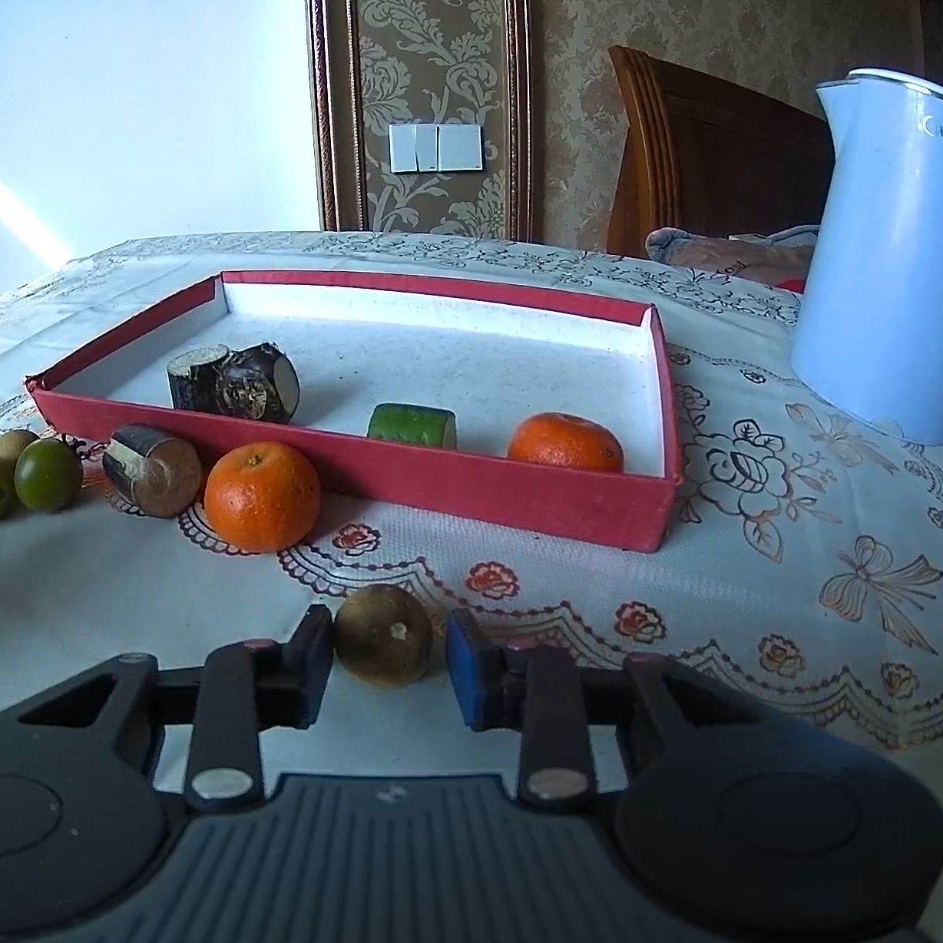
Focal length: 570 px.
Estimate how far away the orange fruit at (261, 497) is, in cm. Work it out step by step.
Real size ≈ 4.3 cm
Edges: (203, 497), (319, 497)
Size in the image = 319 − 203 = 116 px
Distance = focal length × real size / size in the image = 570 × 4.3 / 116 = 21.1 cm
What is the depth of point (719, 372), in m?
0.315
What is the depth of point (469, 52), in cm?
80.9
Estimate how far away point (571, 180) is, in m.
1.052
